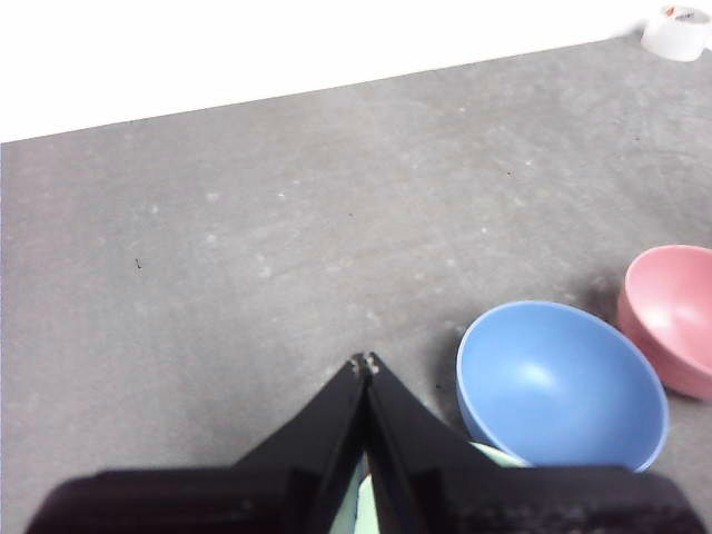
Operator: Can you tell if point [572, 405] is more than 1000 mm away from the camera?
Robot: No
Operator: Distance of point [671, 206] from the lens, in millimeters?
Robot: About 636 mm
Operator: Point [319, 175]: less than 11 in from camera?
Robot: No
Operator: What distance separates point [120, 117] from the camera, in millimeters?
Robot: About 703 mm
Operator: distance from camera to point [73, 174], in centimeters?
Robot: About 63.8 cm
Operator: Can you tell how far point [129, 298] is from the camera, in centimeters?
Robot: About 50.4 cm
